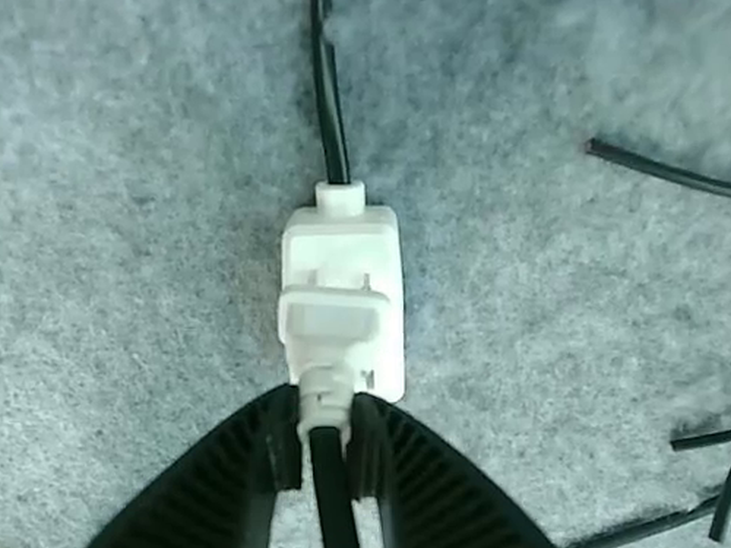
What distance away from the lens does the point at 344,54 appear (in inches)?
5.89

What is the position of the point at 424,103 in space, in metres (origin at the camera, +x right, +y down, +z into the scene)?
(0.014, -0.040, 0.153)

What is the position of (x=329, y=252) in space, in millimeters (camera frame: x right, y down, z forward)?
(-8, -5, 152)

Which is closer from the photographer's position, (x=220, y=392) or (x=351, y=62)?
(x=351, y=62)

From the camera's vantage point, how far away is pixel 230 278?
0.578 ft

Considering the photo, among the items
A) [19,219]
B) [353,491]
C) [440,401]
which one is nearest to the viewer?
[353,491]

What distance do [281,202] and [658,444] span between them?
13.1 cm

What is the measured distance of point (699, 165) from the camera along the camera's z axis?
0.157m

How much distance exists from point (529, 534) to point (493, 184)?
9.3cm

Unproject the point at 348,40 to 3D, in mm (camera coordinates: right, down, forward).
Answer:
(-4, -52, 148)

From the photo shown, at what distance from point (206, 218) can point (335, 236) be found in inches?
1.50

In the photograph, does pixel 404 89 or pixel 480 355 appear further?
pixel 480 355

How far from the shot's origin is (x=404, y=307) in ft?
0.583

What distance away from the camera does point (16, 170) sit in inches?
6.45

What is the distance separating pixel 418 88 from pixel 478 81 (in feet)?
0.045

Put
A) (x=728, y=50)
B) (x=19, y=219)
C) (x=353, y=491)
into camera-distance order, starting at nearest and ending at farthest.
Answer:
(x=353, y=491), (x=728, y=50), (x=19, y=219)

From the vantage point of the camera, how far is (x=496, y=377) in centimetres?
18.6

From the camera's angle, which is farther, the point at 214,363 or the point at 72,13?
the point at 214,363

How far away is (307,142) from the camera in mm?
159

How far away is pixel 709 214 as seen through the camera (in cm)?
16.3

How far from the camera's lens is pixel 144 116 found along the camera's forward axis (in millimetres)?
157
